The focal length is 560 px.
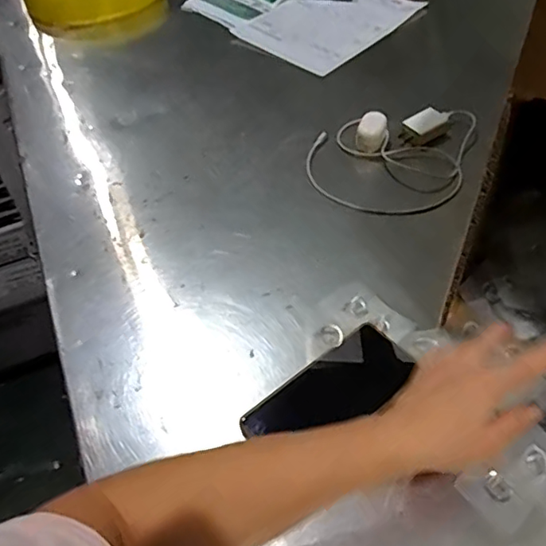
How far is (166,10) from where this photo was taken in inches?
42.69

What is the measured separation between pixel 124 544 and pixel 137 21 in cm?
99.6

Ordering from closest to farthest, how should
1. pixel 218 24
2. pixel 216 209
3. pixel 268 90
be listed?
pixel 216 209 → pixel 268 90 → pixel 218 24

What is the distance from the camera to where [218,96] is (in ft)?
2.767

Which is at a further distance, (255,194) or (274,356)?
(255,194)

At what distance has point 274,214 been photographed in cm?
68.0

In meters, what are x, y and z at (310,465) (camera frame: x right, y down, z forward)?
(0.023, 0.122, 0.358)

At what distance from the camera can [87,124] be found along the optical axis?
0.827 metres

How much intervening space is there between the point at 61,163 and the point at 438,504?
62.3 cm

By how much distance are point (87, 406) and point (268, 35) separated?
70.8 cm

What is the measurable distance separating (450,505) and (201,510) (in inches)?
8.90

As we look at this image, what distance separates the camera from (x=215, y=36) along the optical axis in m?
0.974

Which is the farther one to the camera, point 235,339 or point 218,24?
point 218,24

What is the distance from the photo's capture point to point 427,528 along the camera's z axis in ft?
1.456

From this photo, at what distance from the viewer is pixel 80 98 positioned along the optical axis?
2.875ft

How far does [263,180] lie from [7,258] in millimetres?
708

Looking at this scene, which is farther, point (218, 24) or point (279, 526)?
point (218, 24)

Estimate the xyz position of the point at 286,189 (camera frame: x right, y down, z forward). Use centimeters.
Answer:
(1.6, -10.4, 70.5)

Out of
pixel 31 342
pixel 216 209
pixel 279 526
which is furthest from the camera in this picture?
pixel 31 342

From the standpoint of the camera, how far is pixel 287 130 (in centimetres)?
78.1

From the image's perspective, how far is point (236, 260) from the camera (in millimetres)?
636

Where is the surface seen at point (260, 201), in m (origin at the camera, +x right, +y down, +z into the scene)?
(-0.015, -0.088, 0.696)
